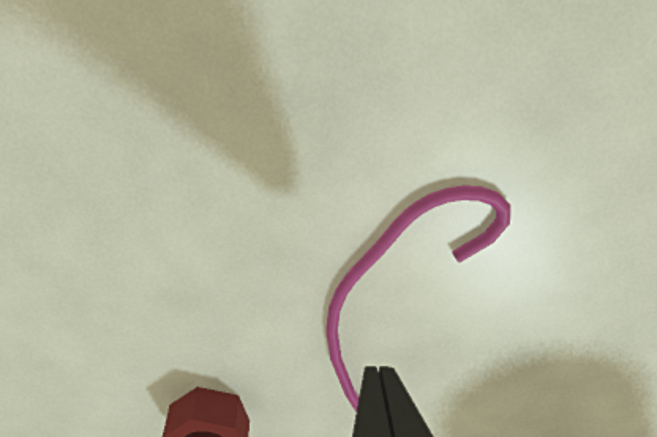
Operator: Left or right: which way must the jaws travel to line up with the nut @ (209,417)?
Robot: left
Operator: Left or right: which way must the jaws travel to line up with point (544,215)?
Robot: right
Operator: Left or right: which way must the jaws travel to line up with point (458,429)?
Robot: right
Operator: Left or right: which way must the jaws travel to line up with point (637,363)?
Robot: right
